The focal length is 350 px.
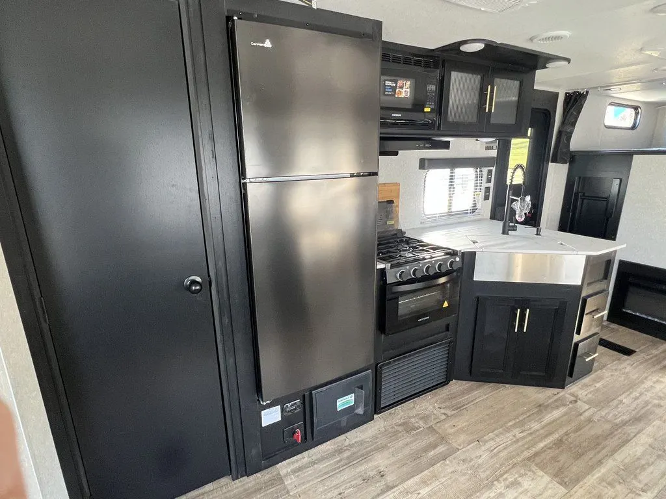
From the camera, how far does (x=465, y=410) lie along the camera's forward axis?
7.64 ft

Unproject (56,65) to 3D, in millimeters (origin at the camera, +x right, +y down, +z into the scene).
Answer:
(-905, -603, 1156)

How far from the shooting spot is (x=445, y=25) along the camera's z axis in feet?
5.88

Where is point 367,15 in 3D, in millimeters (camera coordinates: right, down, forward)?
(167, -1127, 1695)

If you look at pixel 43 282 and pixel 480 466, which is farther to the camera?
pixel 480 466

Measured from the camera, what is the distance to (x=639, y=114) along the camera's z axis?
4.54 metres

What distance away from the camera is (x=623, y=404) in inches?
93.4

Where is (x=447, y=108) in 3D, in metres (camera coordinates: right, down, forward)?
(0.73, -0.91, 2.26)

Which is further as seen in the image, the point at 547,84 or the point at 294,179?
the point at 547,84

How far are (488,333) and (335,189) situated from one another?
1.61 m

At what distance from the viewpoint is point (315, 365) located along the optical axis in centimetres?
181

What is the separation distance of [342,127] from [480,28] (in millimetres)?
980

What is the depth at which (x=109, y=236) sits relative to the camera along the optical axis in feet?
4.36

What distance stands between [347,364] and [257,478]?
2.46 feet

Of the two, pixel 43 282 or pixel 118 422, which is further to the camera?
pixel 118 422

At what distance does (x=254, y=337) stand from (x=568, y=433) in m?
1.98

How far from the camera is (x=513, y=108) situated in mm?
2516

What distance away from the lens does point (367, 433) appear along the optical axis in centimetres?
214

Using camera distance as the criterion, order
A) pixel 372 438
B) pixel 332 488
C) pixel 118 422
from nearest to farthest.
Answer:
pixel 118 422
pixel 332 488
pixel 372 438

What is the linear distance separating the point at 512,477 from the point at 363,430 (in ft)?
2.68

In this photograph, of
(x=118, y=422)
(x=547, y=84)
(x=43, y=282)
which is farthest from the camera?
(x=547, y=84)

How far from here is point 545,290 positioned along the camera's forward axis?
2.36m

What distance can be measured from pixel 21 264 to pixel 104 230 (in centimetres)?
26
